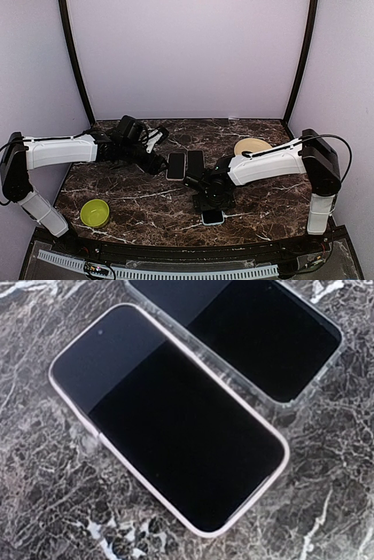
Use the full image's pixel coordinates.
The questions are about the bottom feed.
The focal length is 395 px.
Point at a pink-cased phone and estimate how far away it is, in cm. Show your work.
Position in the image: (167, 417)
Edges: (123, 464), (210, 371)
Span in pixels = √((210 − 123)² + (464 − 371)²) = 127 px
Actual span ≈ 7.5 cm
Distance from the camera = focal length × actual span / span in pixels = 395 × 7.5 / 127 = 23.3 cm
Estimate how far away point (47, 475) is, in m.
0.219
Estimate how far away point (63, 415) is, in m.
0.233
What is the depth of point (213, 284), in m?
0.263
